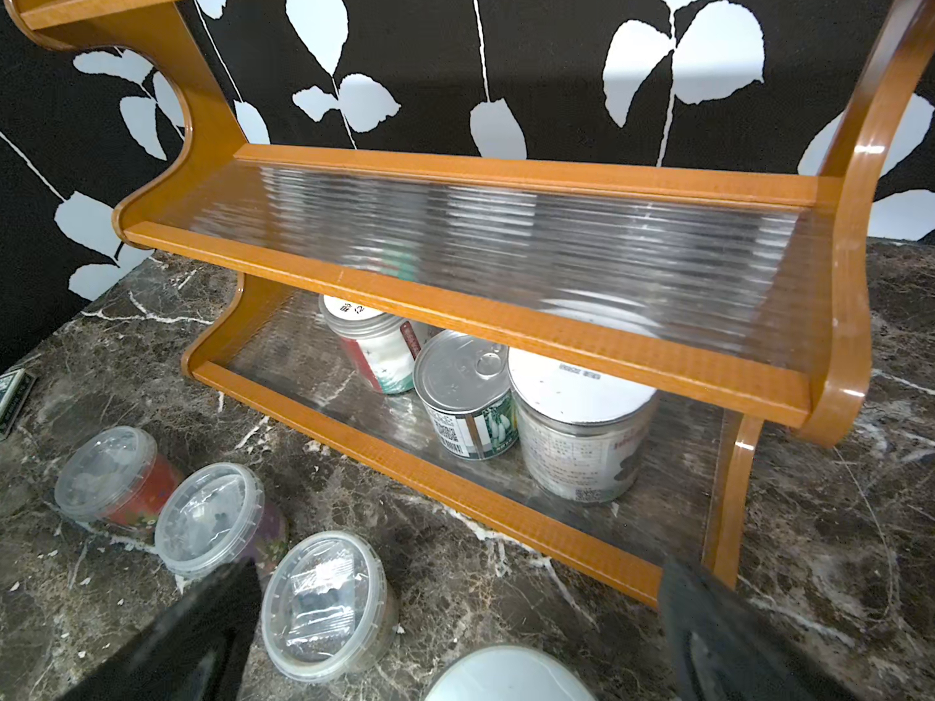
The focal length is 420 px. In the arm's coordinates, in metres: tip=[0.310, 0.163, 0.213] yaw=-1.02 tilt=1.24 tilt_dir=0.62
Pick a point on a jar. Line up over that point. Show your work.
Jar: pixel (501, 675)
Where the gripper would land: (505, 661)
Offset right in the image ≈ -0.001 m
Offset up in the image ≈ -0.004 m
Image right, in the arm's axes = (cos(yaw), sin(yaw)) = (cos(-1.02), sin(-1.02)) = (0.523, -0.852)
Image up, in the arm's axes = (-sin(yaw), cos(yaw)) = (0.852, 0.523)
Move = offset right × image right + offset up × image up = -0.001 × (0.523, -0.852) + (-0.004) × (0.852, 0.523) = (-0.004, -0.001) m
New position = tip + move = (0.310, 0.163) + (-0.004, -0.001) = (0.306, 0.162) m
Length of the move = √((-0.004)² + (-0.001)²) = 0.004 m
Lined up to begin with (within 0.02 m)? 0.004 < 0.02, so yes
